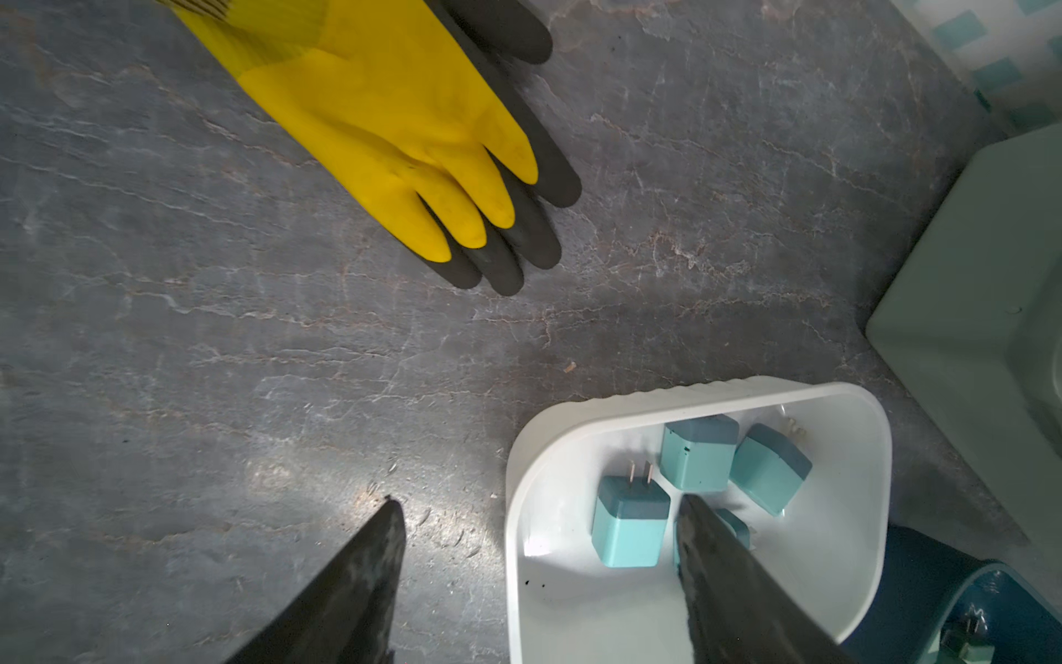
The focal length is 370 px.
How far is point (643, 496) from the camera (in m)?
0.24
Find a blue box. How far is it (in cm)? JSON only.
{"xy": [698, 441], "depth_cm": 23.6}
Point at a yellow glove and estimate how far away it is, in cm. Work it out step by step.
Pixel: (366, 74)
Edge pixels: (325, 167), (460, 31)
Span in the image = √((460 - 325)² + (167 - 31)²) = 192 px
True span ≈ 8.6 cm
Depth = focal length × true span / span in the image = 370 × 8.6 / 192 = 16.6 cm
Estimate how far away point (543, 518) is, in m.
0.24
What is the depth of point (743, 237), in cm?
26.2
